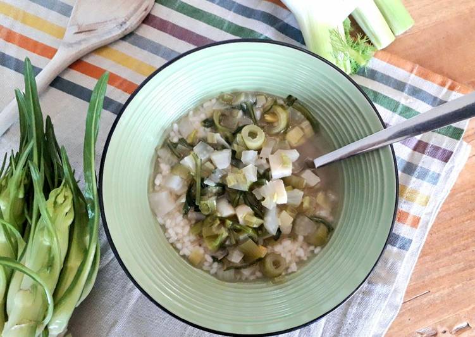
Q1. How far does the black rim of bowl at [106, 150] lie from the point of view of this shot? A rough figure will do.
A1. 54 cm.

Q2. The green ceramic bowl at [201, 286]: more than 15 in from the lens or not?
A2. Yes.

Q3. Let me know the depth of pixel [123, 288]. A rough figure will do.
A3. 60 cm.

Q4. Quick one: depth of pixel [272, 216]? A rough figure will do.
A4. 57 cm.

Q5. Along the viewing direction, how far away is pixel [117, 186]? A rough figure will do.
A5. 55 cm.

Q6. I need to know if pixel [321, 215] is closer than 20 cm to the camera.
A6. No.

